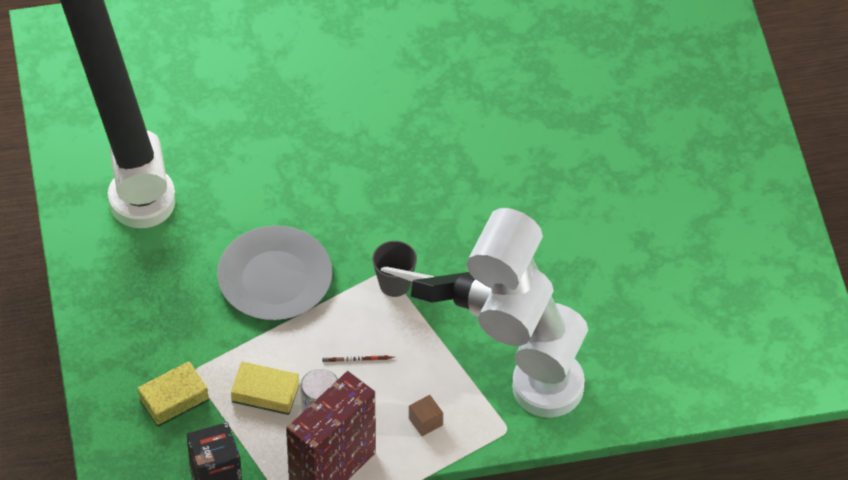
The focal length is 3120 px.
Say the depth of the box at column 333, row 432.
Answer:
~5.01 m
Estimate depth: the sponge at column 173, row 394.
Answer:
~5.23 m
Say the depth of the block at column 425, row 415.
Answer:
~5.20 m
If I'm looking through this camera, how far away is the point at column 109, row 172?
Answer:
~5.54 m
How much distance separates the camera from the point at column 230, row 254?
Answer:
~5.42 m
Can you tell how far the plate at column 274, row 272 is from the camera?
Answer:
~5.41 m
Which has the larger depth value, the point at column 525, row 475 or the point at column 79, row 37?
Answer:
the point at column 525, row 475
